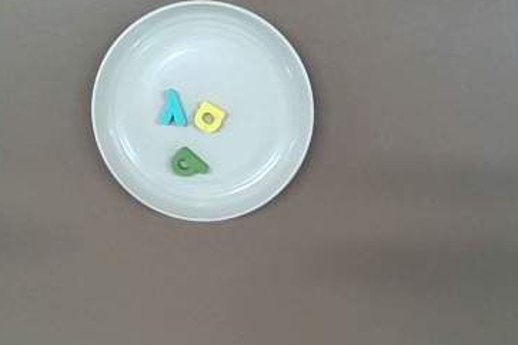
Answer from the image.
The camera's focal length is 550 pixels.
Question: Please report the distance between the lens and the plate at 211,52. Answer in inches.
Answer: 19.6

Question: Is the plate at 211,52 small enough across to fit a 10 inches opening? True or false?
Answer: True.

